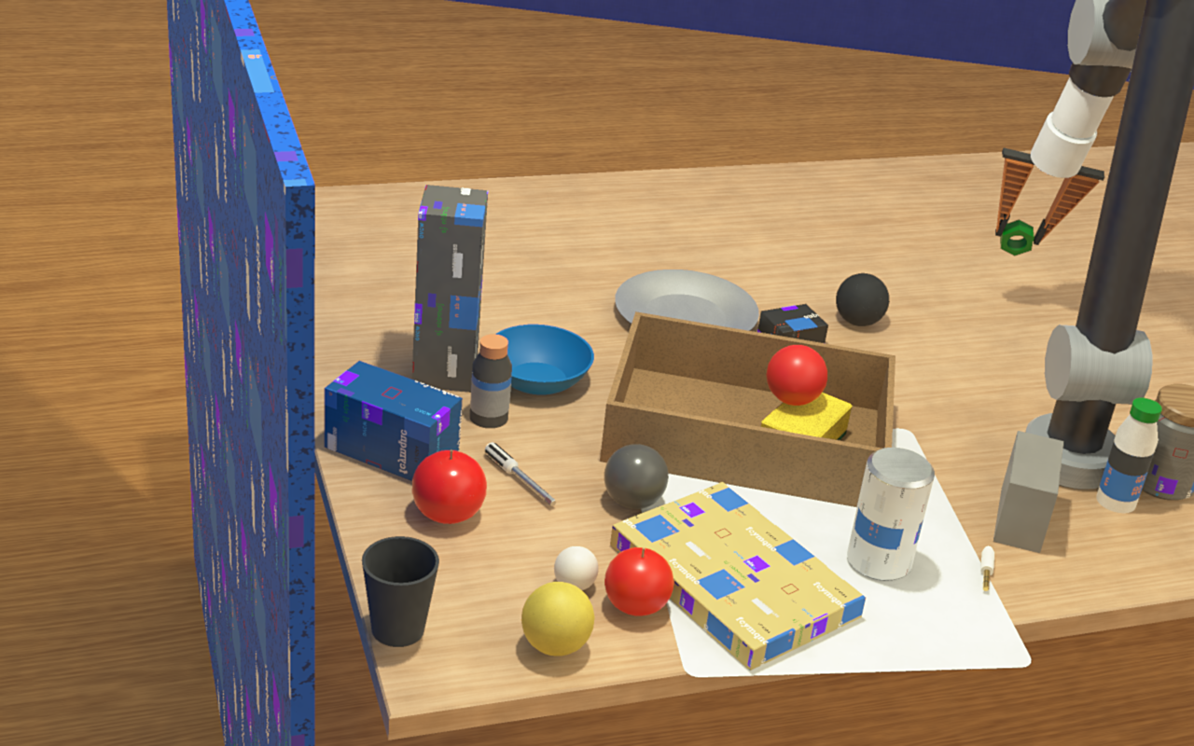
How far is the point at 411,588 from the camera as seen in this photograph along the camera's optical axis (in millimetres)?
1445

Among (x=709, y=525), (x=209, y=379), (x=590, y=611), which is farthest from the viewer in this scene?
(x=209, y=379)

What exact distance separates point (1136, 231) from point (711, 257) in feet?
2.096

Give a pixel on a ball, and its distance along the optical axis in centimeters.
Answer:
[797, 375], 177.1 centimeters

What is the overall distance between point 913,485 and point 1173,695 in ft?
3.737

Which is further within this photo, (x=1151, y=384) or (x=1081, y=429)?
(x=1151, y=384)

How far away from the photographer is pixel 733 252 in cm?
220.0

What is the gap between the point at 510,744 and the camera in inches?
89.39

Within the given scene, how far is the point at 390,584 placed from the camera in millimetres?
1439

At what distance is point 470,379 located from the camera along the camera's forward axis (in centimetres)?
184.4

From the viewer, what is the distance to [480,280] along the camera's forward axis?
5.956 feet

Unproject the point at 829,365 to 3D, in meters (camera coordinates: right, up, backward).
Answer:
(0.266, 0.009, -1.876)

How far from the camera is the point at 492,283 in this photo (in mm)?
2070

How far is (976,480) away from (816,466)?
0.667 feet

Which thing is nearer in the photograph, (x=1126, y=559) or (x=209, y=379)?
(x=1126, y=559)

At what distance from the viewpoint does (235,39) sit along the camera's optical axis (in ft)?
4.356

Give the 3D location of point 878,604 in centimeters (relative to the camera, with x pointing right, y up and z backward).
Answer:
(27.5, -22.6, -160.5)

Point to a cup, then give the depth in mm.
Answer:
(399, 601), 1453 mm

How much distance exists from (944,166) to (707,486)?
963 millimetres
